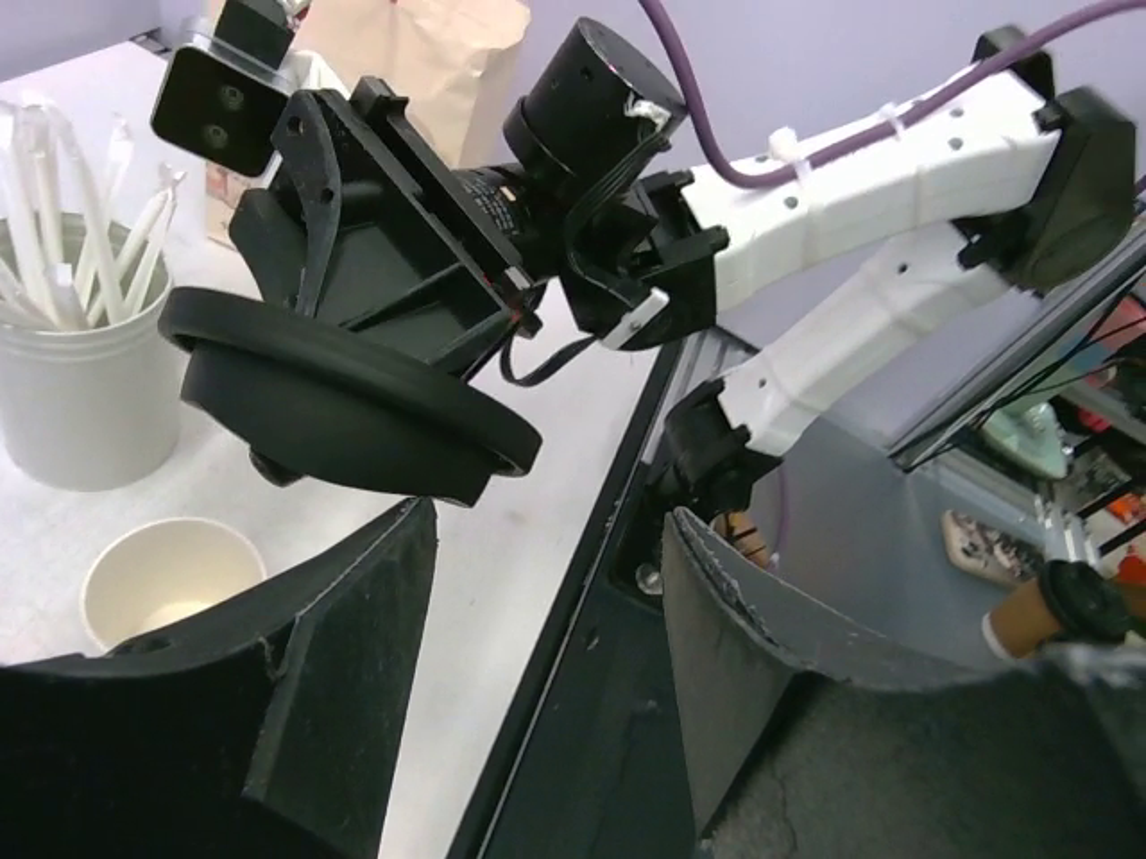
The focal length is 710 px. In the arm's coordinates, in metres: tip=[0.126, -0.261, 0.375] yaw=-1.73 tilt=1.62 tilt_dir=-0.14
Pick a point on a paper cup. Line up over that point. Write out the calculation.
Paper cup: at (172, 568)
Spot straight below the gripper: (329, 856)
Gap right in the image ≈ -0.130 m
Gap up in the image ≈ 0.129 m
Image right, in the arm's axes = (cos(yaw), sin(yaw)) = (cos(-1.73), sin(-1.73)) = (-0.159, -0.987)
Image up, in the arm's axes = (-sin(yaw), cos(yaw)) = (0.987, -0.159)
Move = gap right × image right + gap up × image up = -0.130 × (-0.159, -0.987) + 0.129 × (0.987, -0.159) = (0.148, 0.108) m
New position = tip + move = (0.126, -0.261) + (0.148, 0.108) = (0.274, -0.153) m
Length of the move = √(0.148² + 0.108²) = 0.183 m
Lined up before moving (within 0.02 m)? 0.183 ≥ 0.02, so no
